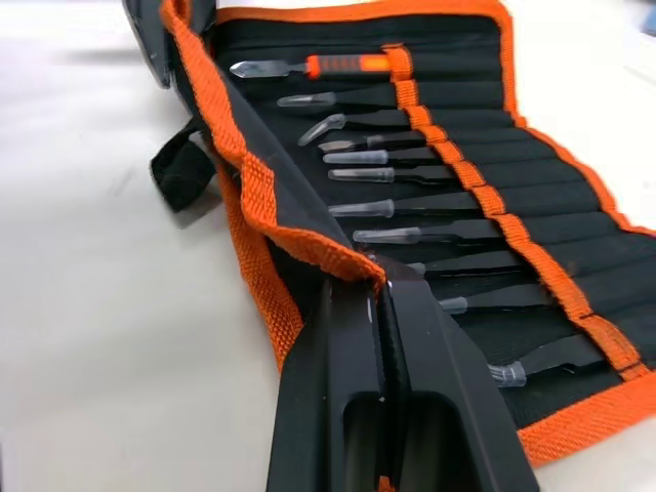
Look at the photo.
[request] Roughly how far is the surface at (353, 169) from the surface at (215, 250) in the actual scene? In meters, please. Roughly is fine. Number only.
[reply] 0.07
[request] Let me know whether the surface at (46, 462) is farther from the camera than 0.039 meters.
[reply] Yes
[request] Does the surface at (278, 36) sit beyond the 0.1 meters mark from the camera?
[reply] Yes
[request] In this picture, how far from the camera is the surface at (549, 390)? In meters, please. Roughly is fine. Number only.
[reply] 0.11
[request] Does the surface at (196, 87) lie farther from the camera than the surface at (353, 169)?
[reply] No
